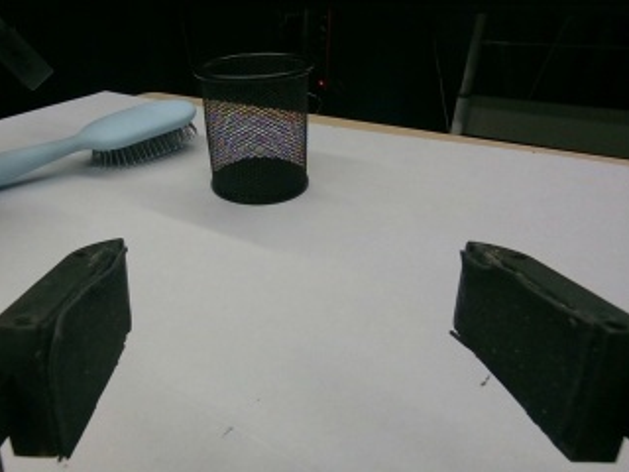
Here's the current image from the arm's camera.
Ranking the brush and the cup by depth, the farther comes out as the brush.
The real width of the cup is roughly 3.0 inches.
